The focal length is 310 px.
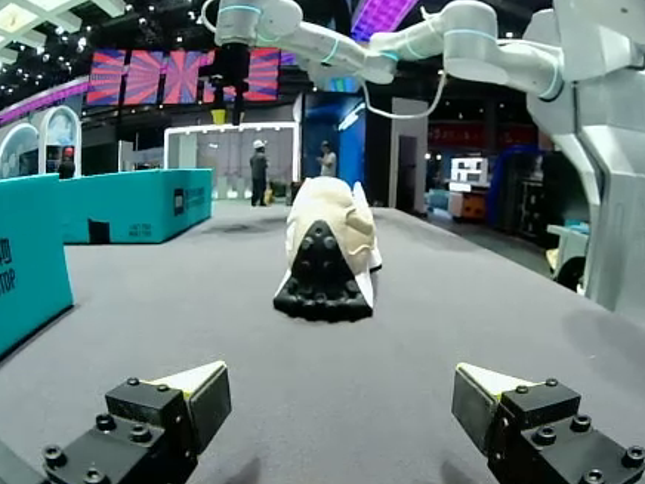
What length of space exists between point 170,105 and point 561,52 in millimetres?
5983

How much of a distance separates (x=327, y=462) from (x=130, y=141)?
6543 mm

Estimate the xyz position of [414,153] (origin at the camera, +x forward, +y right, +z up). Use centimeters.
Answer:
(637.6, 195.7, 193.9)

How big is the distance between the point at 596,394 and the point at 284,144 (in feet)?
20.79

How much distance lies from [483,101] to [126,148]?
23.589 ft

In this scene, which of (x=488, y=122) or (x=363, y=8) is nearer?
(x=363, y=8)

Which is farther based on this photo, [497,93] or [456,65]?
[497,93]

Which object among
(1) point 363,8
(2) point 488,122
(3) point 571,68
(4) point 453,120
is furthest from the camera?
(4) point 453,120

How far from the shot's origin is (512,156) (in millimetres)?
4491

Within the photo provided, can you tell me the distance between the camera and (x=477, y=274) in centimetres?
39.3

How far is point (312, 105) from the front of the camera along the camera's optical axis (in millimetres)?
6212

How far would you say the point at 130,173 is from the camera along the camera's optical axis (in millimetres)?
514

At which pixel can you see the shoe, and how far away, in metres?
[326,250], 0.258 metres

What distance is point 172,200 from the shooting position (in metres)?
0.60

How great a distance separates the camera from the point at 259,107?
575.7cm

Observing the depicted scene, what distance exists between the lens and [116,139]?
190.60 inches

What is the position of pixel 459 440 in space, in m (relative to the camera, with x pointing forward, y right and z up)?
(0.125, 0.068, -0.101)

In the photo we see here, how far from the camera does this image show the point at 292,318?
27.4 centimetres
